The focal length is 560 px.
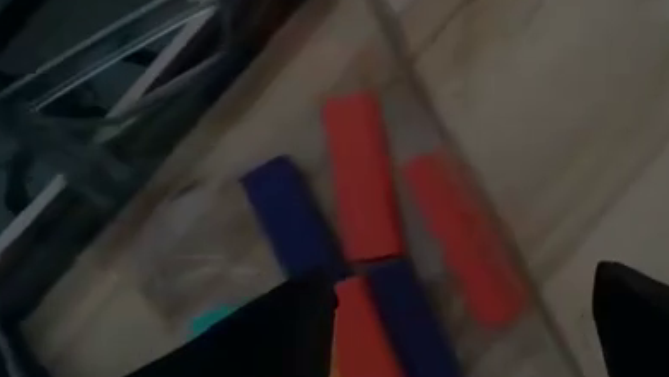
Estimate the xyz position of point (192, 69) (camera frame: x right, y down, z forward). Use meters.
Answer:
(-0.069, -0.059, 0.291)

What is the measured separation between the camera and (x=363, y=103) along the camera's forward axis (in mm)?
249

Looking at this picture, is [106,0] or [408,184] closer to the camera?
[408,184]

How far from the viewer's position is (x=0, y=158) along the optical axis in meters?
0.315

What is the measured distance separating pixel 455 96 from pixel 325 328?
181 mm

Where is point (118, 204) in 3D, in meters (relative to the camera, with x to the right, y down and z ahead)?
(-0.104, 0.008, 0.292)

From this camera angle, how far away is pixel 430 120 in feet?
0.846

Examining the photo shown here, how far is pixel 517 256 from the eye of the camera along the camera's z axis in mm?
238

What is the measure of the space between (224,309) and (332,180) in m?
0.076

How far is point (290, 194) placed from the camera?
0.828 feet

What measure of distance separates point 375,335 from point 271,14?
16.7 cm

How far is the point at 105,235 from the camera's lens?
29.8 centimetres

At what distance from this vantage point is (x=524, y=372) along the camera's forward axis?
0.756ft

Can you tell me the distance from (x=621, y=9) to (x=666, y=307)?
0.208 m

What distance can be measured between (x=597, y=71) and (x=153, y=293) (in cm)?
23.7

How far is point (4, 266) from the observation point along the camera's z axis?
0.293m

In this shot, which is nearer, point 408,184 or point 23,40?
point 408,184

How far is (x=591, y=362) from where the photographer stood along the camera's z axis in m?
0.223

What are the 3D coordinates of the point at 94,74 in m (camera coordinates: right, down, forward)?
(-0.119, -0.058, 0.303)

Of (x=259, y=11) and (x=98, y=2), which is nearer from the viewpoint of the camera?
(x=259, y=11)

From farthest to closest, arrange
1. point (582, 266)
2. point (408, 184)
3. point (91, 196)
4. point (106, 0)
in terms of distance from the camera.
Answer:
point (106, 0), point (91, 196), point (408, 184), point (582, 266)

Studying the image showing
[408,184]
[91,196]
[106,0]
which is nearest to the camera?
[408,184]

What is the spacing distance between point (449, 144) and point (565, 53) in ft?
0.224
